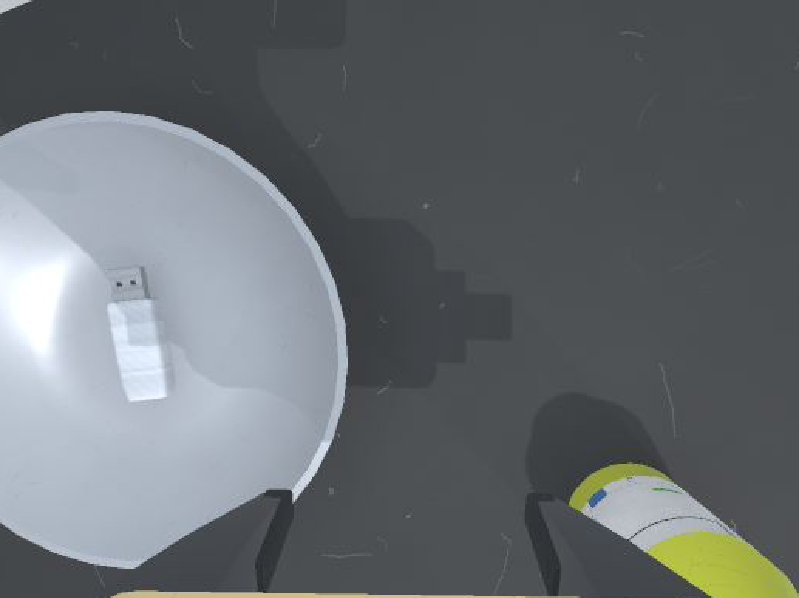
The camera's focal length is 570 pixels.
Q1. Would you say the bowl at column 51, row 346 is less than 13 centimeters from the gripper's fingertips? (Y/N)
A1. N

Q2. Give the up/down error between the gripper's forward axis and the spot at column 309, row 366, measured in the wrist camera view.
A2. 1.0 centimeters up

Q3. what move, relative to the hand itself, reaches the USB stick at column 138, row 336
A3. 10.1 centimeters left; 2.0 centimeters up; 8.2 centimeters forward

